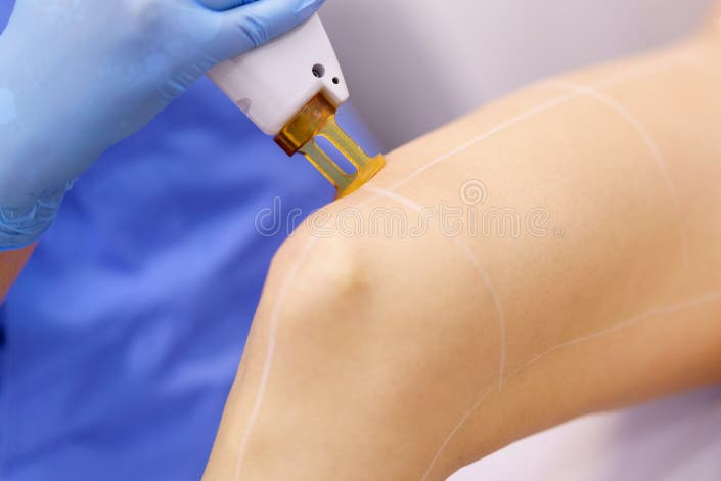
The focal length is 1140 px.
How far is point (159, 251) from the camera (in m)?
0.741
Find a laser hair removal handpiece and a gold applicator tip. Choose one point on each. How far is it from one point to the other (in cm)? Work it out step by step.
Laser hair removal handpiece: at (300, 101), depth: about 56.1 cm
Gold applicator tip: at (336, 136), depth: about 58.7 cm
Difference across the image: about 2.3 cm
Depth difference = 58.7 - 56.1 = 2.6 cm
Total distance = sqrt(difference across the image^2 + depth difference^2) = sqrt(2.3^2 + 2.6^2) = 3.5 cm
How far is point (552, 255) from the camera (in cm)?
58.9
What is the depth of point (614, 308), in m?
0.614
